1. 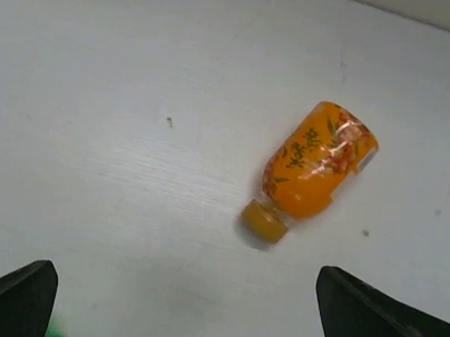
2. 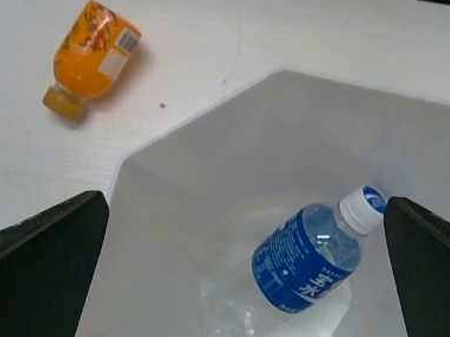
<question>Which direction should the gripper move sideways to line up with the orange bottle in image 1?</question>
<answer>Right.</answer>
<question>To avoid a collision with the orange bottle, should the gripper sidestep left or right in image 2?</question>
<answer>Right.</answer>
